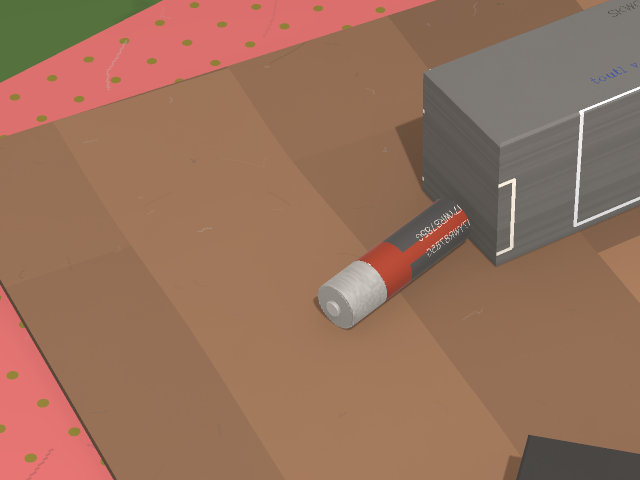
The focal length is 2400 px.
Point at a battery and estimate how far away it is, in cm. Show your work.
Position in the image: (393, 263)
Edge pixels: (325, 314), (463, 211)
Span in pixels = √((463 - 325)² + (314 - 211)²) = 172 px
True span ≈ 5.2 cm
Depth = focal length × true span / span in pixels = 2400 × 5.2 / 172 = 72.6 cm
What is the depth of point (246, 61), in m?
0.767
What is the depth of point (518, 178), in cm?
67.3
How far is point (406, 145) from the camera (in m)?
0.733
